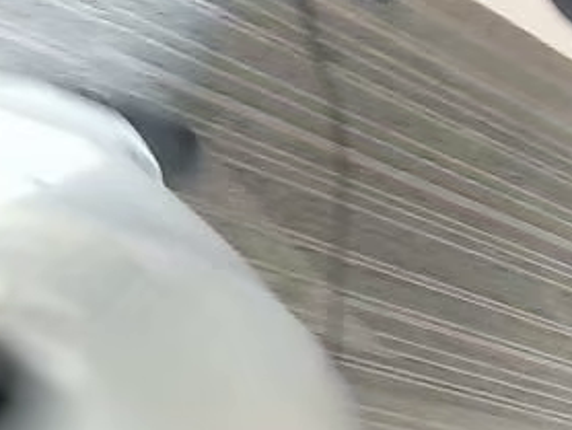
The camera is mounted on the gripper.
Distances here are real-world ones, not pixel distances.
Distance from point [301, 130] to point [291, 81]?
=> approx. 5.2 centimetres
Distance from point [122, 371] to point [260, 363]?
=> approx. 4.4 centimetres
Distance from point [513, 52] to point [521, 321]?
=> approx. 33.3 centimetres
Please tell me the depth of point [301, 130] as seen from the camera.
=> approx. 66.6 centimetres
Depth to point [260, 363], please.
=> approx. 20.9 centimetres
